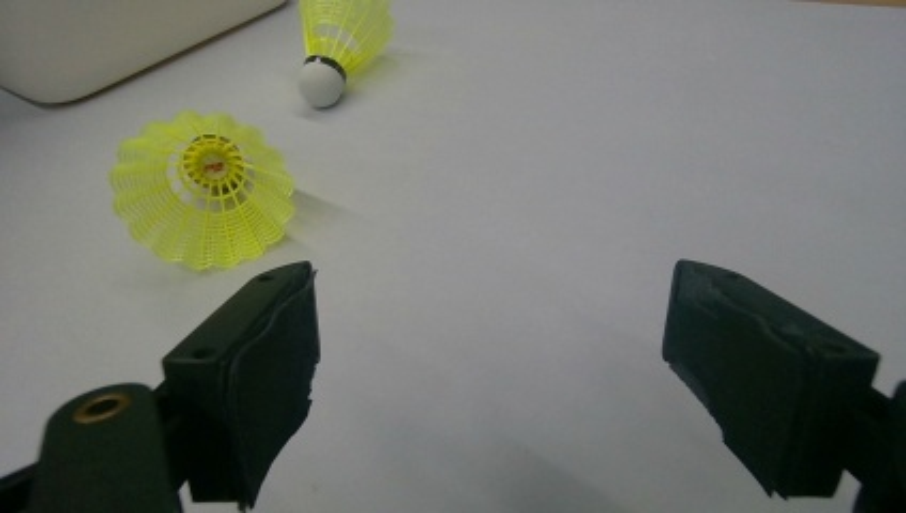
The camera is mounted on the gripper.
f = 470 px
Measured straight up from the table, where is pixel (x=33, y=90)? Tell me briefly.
Its height is 0.6 inches.

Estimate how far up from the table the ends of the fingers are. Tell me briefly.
The drop is 2.0 inches.

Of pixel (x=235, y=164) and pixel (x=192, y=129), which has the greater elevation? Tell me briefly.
It's pixel (x=192, y=129).

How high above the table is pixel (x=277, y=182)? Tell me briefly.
It's 0.9 inches up.

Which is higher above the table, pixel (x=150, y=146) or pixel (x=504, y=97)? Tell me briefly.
It's pixel (x=150, y=146).

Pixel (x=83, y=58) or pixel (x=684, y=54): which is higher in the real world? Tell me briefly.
Pixel (x=83, y=58) is higher.

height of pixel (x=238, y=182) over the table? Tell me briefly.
It's 0.7 inches up.

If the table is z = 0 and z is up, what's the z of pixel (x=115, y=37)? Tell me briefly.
It's 1.3 inches up.

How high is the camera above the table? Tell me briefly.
The camera is at 5.4 inches.

